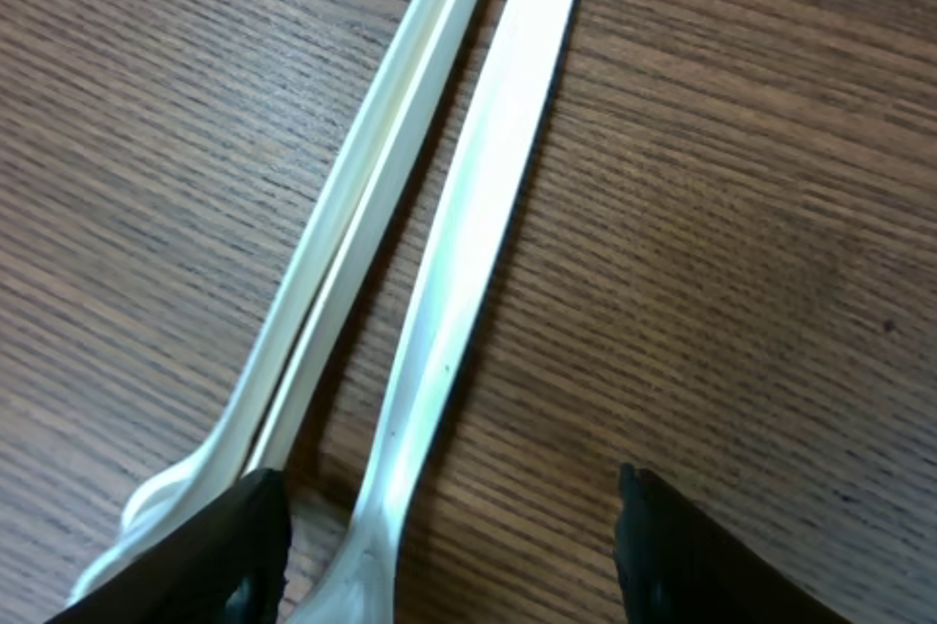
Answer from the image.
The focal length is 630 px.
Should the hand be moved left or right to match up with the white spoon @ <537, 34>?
Right
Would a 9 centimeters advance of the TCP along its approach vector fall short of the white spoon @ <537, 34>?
Nope
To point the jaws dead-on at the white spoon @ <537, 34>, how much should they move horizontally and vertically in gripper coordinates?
1.4 centimeters to the right; 6.3 centimeters up
